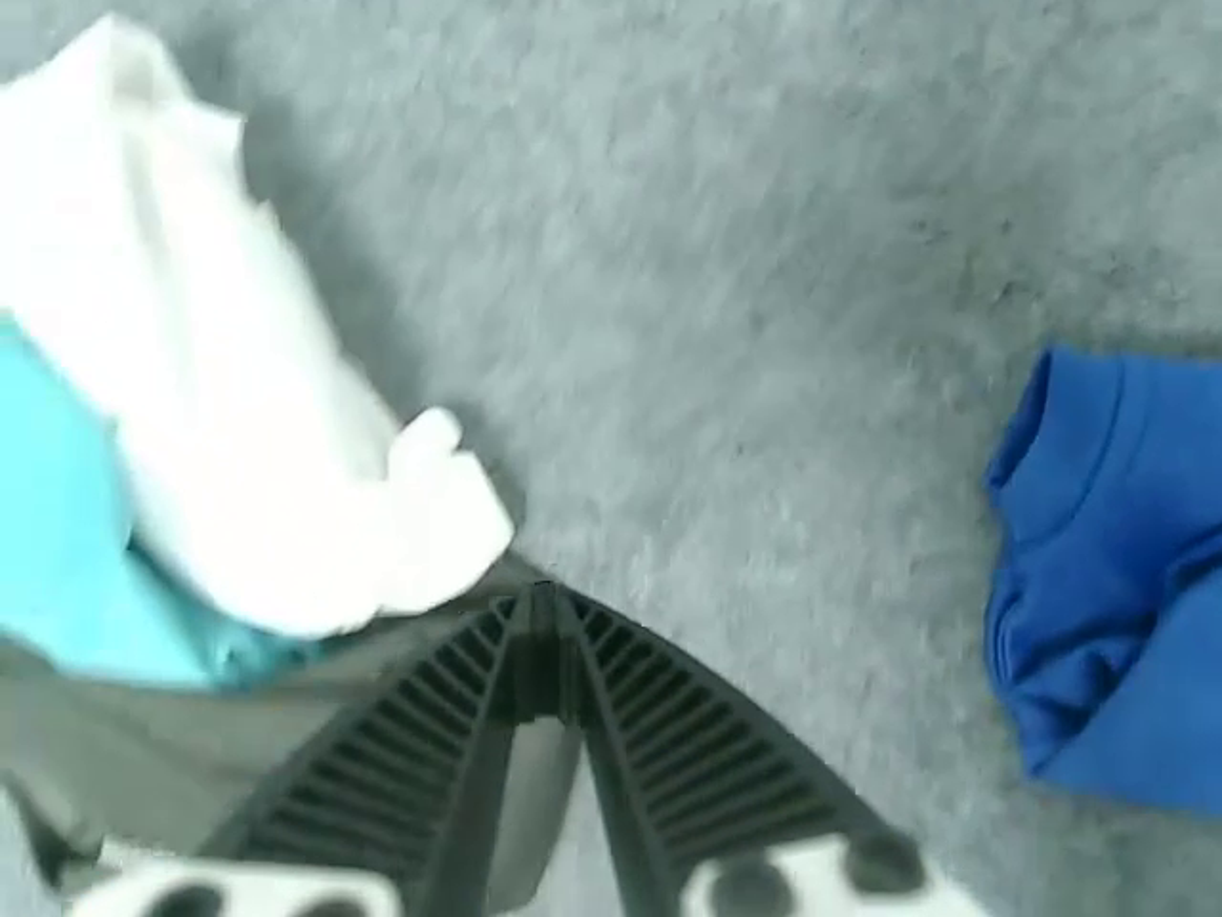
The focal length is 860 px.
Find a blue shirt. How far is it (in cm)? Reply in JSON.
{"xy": [1104, 469], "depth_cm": 21.5}
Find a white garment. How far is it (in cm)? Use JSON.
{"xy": [159, 287], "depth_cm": 22.9}
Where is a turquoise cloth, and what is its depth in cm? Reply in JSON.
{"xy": [86, 600], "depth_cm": 21.9}
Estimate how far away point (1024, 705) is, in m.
0.238
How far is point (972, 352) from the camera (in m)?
0.252
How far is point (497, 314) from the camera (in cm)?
26.6
